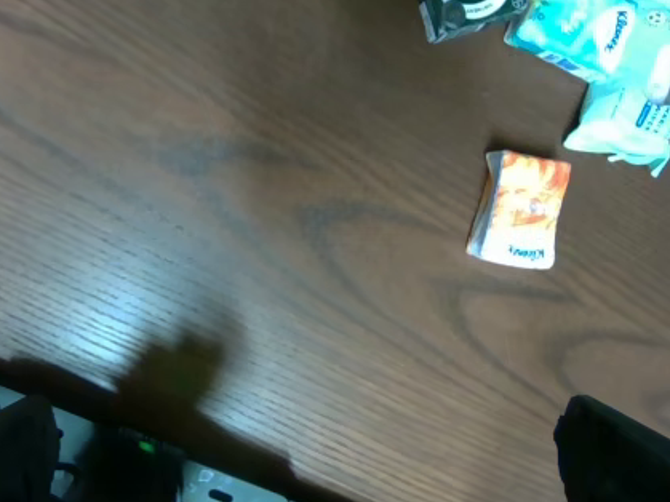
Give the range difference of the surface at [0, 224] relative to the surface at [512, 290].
-82 millimetres.
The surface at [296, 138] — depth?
340 millimetres.
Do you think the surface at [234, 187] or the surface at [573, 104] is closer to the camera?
The surface at [234, 187].
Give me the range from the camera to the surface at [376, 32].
346 millimetres.
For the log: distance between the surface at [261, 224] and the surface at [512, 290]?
189 millimetres.
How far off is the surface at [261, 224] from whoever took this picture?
340 millimetres.
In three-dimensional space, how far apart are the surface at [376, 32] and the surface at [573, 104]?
155 millimetres.
